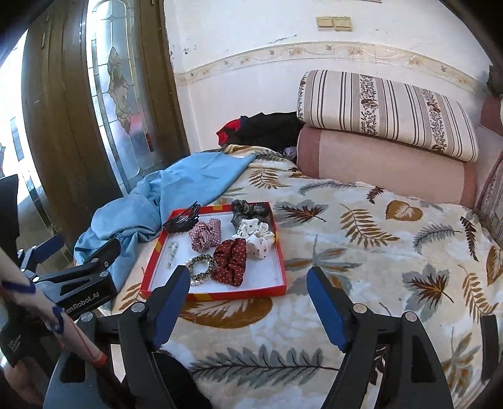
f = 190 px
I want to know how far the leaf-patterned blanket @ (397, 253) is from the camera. ~0.326 meters.
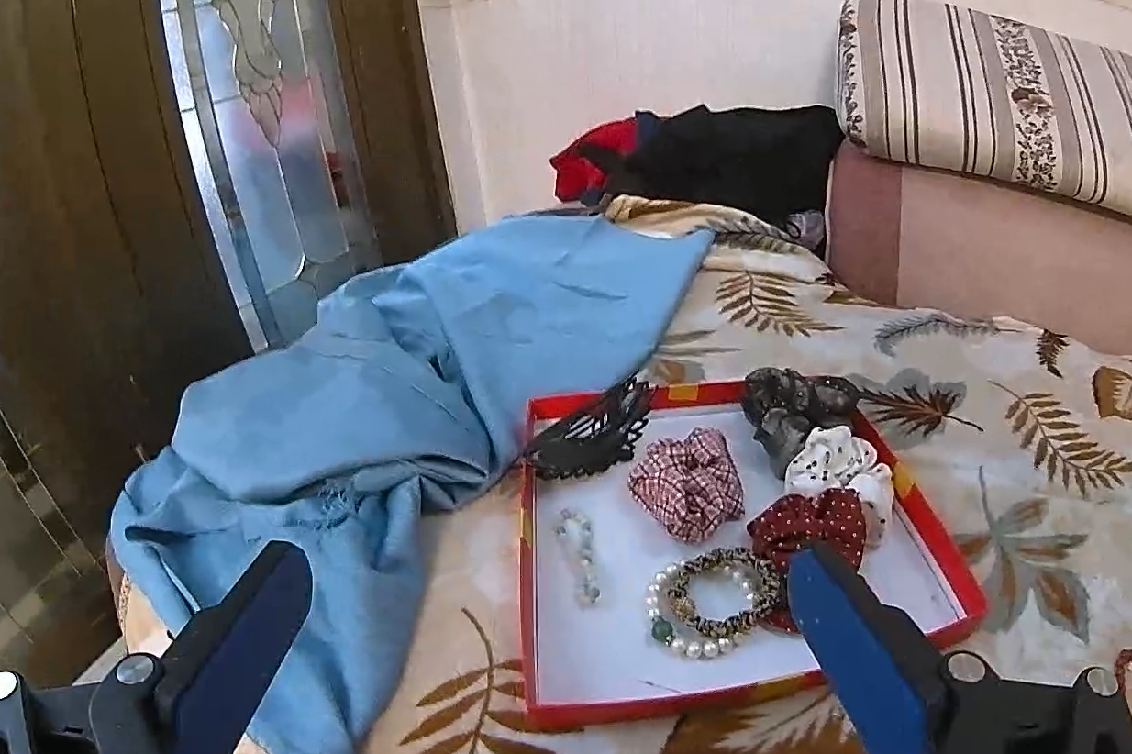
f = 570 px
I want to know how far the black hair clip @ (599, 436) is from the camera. ~0.397 meters.
